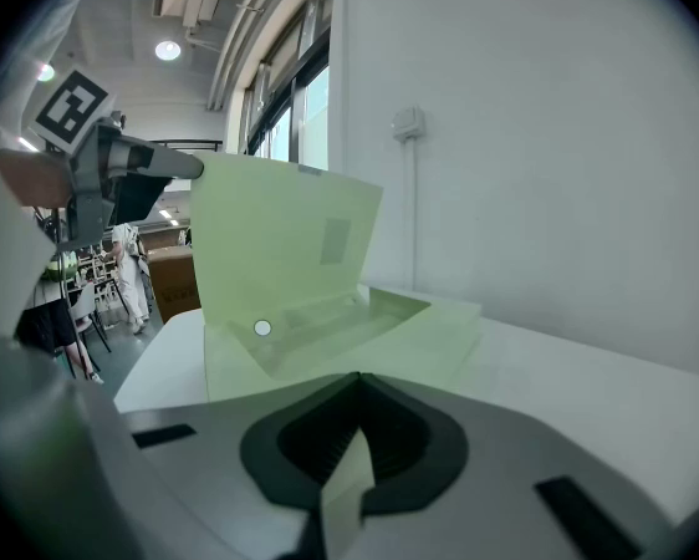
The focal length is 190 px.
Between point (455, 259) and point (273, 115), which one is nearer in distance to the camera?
point (455, 259)

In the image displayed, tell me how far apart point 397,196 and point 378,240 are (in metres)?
0.153

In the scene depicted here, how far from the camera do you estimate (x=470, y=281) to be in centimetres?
39.8

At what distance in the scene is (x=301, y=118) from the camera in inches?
55.09

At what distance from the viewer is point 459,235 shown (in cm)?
40.2

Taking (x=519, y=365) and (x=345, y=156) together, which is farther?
(x=345, y=156)

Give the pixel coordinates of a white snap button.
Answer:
(263, 326)

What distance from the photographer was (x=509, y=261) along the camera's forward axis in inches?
12.74

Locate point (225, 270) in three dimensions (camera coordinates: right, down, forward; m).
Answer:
(-0.167, -0.012, 0.230)

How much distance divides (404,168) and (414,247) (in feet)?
0.758

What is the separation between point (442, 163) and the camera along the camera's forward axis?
1.296 ft

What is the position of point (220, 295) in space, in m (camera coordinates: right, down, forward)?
(-0.180, 0.022, 0.236)

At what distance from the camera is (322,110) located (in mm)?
1191

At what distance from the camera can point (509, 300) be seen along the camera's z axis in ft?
1.092

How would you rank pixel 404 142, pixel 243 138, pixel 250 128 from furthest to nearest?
pixel 243 138 > pixel 250 128 > pixel 404 142

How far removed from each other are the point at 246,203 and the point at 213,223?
0.049 m

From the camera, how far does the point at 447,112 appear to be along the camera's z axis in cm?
34.5

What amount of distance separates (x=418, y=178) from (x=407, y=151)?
0.095m

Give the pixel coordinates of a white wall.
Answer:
(559, 148)
